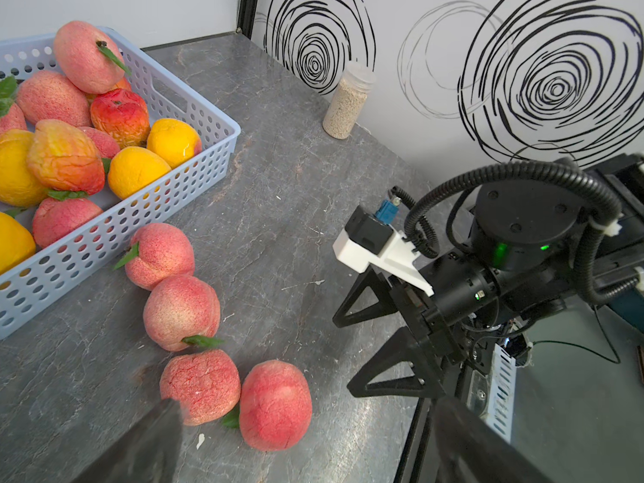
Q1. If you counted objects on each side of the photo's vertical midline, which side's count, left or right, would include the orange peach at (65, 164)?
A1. Left

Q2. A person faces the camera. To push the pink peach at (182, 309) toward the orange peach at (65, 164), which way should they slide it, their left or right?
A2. Right

